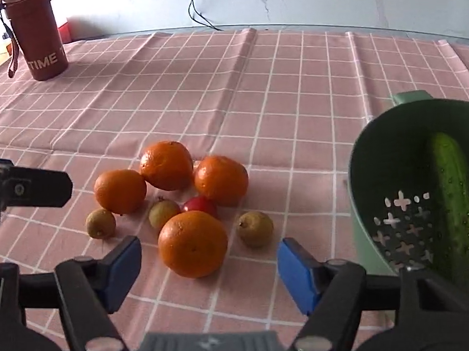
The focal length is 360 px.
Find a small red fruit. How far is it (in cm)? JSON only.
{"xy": [199, 204], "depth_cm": 27.3}
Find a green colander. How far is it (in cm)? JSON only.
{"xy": [368, 172], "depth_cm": 22.8}
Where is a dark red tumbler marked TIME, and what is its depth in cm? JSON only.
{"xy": [37, 34], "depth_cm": 51.8}
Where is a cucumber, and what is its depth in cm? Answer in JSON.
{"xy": [456, 210], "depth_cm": 19.7}
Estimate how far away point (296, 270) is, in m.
0.111
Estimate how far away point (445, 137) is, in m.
0.232
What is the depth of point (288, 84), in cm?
43.5
